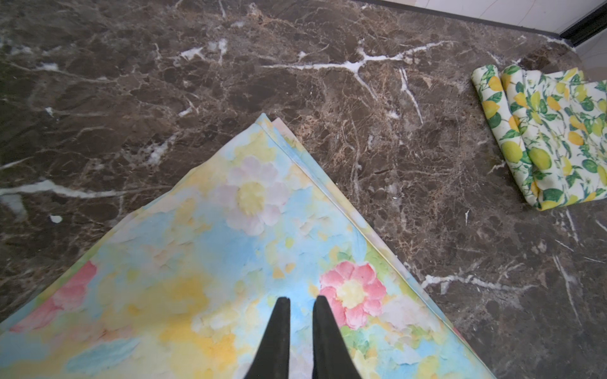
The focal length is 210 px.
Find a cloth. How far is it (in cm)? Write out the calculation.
Position in the image: (547, 116)
Endpoints: (539, 71), (539, 209)
Apparent size = 209 − 71 = 138 px
Real size ≈ 17.2 cm
Depth = focal length × real size ÷ apparent size = 210 × 17.2 ÷ 138 = 26.2 cm
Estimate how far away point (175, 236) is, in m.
0.149
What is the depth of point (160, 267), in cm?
14.2
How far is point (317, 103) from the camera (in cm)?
21.0
